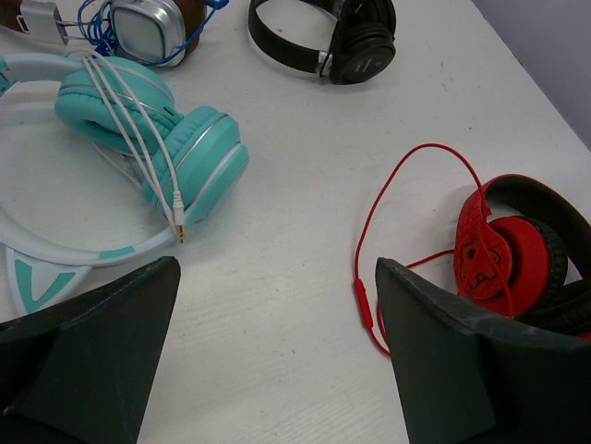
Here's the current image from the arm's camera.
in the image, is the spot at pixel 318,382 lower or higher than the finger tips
lower
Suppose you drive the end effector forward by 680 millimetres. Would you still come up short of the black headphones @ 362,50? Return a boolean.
false
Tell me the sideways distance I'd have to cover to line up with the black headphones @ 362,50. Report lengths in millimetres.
right: 81
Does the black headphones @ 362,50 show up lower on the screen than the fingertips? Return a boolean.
false
